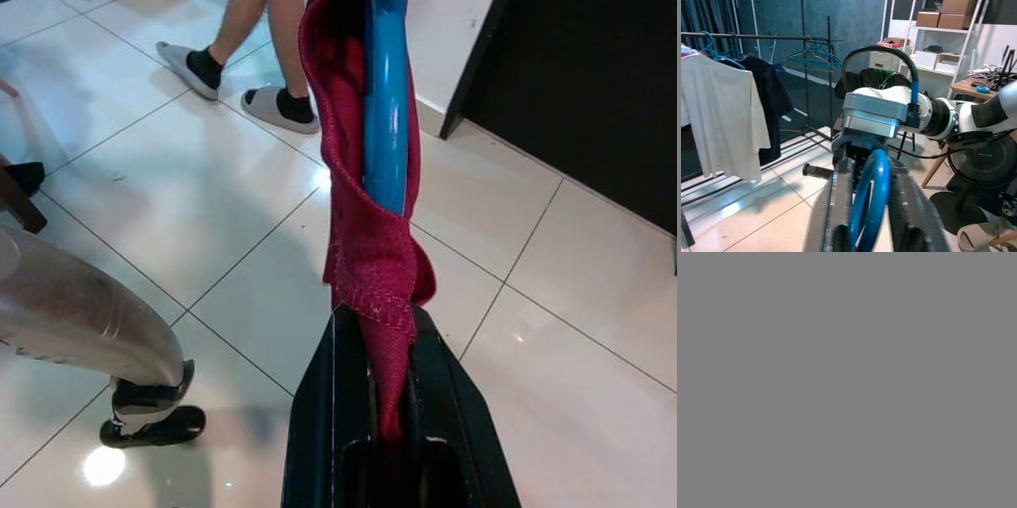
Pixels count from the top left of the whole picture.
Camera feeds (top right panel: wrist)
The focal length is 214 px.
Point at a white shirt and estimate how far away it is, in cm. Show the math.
Position in the image: (723, 120)
Edges: (692, 127), (761, 106)
Size in the image = sqrt((761 - 692)^2 + (127 - 106)^2) = 72 px
Actual size ≈ 36.0 cm
Depth = focal length * actual size / size in the image = 214 * 36.0 / 72 = 107.0 cm
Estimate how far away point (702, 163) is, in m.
1.090
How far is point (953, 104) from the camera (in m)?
0.380
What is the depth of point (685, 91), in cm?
96.9
